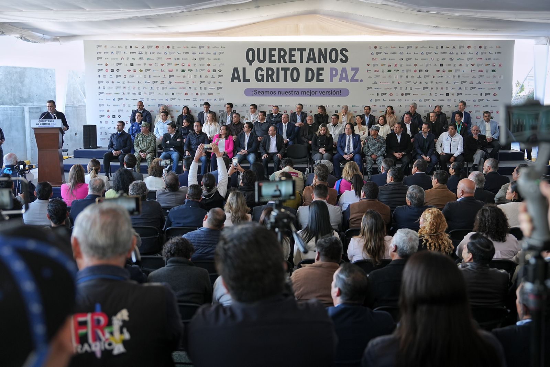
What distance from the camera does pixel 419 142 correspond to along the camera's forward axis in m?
9.76

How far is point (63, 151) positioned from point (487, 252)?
414 inches

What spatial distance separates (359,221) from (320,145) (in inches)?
203

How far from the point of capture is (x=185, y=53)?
11.4 metres

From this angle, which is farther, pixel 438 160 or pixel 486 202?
pixel 438 160

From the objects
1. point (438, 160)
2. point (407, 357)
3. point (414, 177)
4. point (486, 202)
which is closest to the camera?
point (407, 357)

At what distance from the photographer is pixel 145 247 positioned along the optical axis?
4.41 meters

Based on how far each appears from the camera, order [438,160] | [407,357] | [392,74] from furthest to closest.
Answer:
[392,74] > [438,160] > [407,357]

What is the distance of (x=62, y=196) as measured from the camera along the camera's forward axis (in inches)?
238

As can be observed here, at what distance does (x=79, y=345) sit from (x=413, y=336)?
1.07 m

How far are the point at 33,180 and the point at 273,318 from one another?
8882 mm

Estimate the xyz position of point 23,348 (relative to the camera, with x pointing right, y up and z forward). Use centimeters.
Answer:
(-43, -28, 82)

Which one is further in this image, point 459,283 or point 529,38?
point 529,38

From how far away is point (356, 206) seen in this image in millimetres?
4781

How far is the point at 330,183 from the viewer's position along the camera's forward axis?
6.74 meters

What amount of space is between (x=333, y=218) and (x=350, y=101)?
279 inches

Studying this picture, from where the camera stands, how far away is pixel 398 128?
382 inches

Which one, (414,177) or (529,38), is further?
(529,38)

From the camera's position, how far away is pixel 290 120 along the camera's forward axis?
11086 mm

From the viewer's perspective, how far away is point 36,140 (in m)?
7.70

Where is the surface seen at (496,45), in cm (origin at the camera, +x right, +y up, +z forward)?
(516, 320, 1119)

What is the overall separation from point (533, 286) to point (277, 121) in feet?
31.1

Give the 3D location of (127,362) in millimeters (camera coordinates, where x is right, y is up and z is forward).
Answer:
(-498, -603, 1619)
